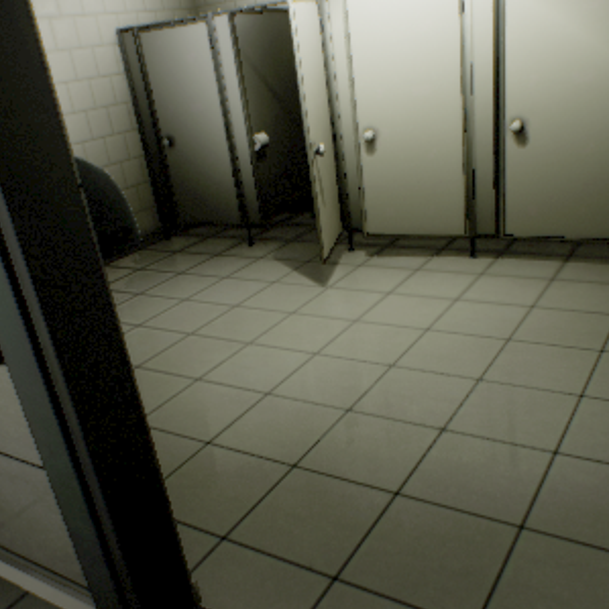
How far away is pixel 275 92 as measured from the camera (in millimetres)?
6354

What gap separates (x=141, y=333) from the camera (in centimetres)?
456

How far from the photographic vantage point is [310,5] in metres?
4.75

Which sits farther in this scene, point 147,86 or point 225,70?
point 147,86

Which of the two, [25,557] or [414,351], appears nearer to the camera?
[25,557]

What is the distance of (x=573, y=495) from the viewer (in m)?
2.43

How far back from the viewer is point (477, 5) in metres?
4.41

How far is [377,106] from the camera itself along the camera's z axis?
493 centimetres

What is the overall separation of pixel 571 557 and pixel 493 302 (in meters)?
2.29

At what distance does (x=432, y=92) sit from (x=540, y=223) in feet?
3.96

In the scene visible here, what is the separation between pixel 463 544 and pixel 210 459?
1.25 metres

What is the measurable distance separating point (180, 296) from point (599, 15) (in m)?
3.43

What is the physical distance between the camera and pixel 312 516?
8.27 ft

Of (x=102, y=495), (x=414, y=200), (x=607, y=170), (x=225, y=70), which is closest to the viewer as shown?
(x=102, y=495)

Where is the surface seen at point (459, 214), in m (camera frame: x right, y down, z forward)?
(1.18, -0.66, 5.00)

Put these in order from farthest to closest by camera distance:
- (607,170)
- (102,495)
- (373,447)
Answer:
(607,170) → (373,447) → (102,495)

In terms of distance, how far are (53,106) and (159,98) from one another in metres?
4.88

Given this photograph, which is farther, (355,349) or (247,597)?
(355,349)

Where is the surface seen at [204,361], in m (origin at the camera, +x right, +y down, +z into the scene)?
(-0.61, 0.37, 3.99)

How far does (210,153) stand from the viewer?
240 inches

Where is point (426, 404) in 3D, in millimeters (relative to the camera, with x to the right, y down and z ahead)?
(606, 505, 3185)

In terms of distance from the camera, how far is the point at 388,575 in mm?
2180

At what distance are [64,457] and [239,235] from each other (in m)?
5.02
